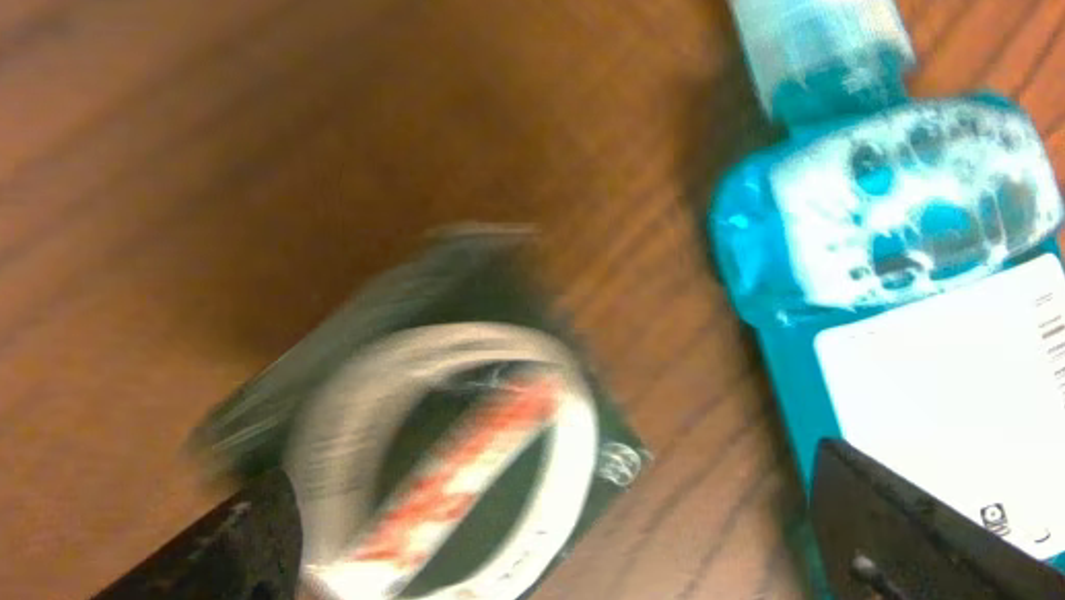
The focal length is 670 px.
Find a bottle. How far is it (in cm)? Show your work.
Pixel: (886, 219)
Endpoints: (770, 367), (1061, 263)
Apparent size = √((1061 - 770)² + (367 - 263)²) = 309 px
Actual size ≈ 6.5 cm
Depth = focal length × actual size / apparent size = 670 × 6.5 / 309 = 14.1 cm
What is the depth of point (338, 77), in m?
0.16
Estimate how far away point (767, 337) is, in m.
0.15
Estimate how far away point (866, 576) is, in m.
0.08
